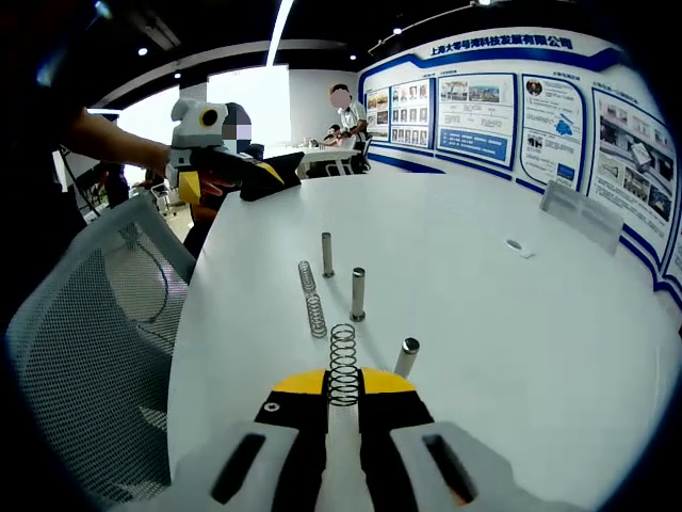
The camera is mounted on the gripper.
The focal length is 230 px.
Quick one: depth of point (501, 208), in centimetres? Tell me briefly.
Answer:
From the viewpoint of this photo, point (501, 208) is 59.8 cm away.
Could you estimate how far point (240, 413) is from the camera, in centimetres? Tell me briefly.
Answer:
The range from the camera to point (240, 413) is 13.7 cm.
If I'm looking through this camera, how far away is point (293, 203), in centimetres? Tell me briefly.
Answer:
The z-distance from the camera to point (293, 203) is 56.8 cm.
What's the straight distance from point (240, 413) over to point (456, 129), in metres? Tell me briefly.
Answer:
The vector from point (240, 413) to point (456, 129) has a length of 2.971 m.
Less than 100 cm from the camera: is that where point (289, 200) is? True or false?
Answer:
True
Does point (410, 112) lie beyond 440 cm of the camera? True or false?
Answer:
False
